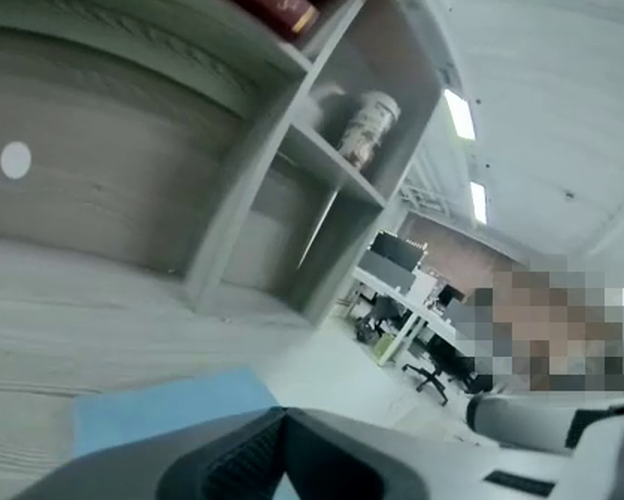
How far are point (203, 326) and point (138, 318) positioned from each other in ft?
0.267

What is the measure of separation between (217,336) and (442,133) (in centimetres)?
352.3

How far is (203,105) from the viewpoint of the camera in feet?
0.963

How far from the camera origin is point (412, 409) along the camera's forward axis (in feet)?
0.987

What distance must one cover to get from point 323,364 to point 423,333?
3.447 meters

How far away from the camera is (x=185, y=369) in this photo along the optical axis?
6.70 inches

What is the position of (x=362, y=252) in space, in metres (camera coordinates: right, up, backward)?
(0.095, -0.004, -0.434)

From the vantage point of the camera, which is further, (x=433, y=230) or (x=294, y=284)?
(x=433, y=230)

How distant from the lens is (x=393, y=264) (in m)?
2.458

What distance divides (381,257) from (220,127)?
2.455m

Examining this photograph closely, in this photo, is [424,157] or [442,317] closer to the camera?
[442,317]

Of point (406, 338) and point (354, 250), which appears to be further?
point (406, 338)

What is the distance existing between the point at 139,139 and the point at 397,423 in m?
0.537

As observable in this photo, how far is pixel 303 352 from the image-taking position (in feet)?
1.031

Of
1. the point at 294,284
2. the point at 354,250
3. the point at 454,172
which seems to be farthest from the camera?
the point at 454,172

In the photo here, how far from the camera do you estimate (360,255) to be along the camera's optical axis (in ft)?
1.424

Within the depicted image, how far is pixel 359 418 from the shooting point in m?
0.224

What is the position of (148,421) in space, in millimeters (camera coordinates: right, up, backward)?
(-115, -117, -104)

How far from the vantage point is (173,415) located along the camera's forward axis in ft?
0.382

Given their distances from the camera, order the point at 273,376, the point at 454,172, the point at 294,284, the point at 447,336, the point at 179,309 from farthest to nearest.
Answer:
the point at 454,172
the point at 447,336
the point at 294,284
the point at 179,309
the point at 273,376

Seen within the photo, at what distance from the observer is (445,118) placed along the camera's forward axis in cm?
247.4

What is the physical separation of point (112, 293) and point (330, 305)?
37.0 centimetres

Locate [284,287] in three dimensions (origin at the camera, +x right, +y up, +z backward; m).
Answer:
(-0.064, -0.087, -0.521)
